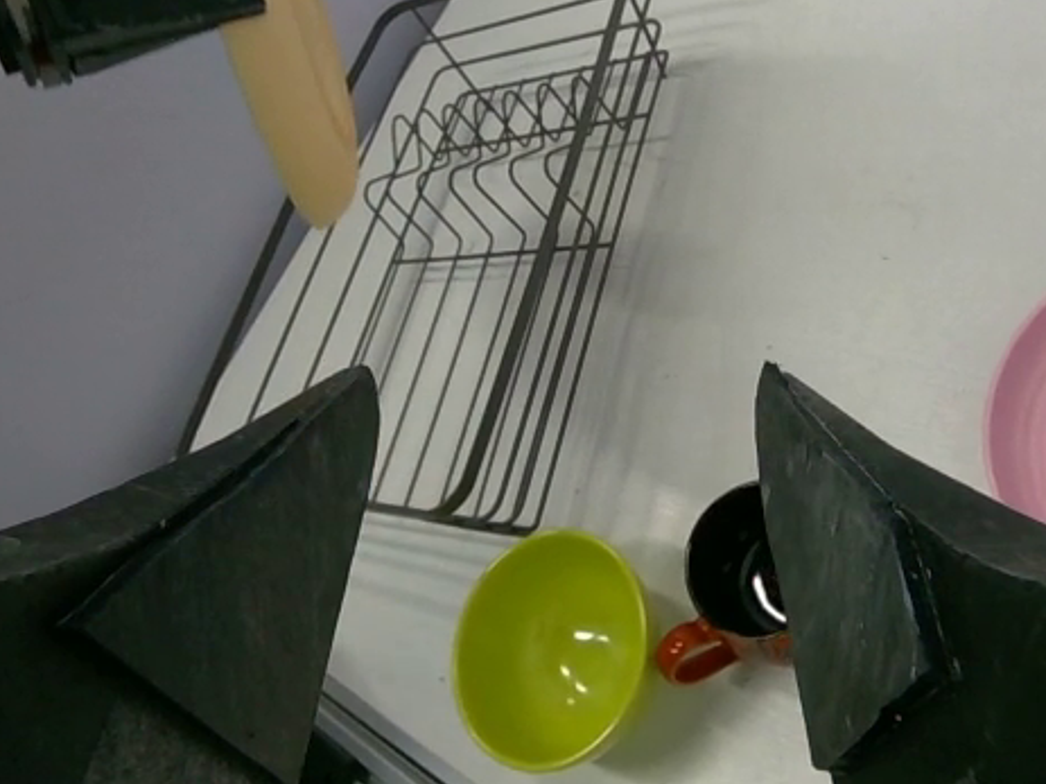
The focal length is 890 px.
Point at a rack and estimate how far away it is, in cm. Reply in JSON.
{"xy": [498, 175], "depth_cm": 73.3}
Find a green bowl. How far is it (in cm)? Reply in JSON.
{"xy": [547, 669], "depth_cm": 45.9}
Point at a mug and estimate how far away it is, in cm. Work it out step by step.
Position in the image: (739, 624)
Edges: (696, 522), (726, 666)
Span in the image = √((726 - 696)² + (666 - 522)²) = 147 px
Actual span ≈ 6.5 cm
Depth = focal length · actual span / span in the image = 890 · 6.5 / 147 = 39.4 cm
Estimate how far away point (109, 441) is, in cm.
75.8
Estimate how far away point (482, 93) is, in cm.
80.4
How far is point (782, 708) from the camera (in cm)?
41.2
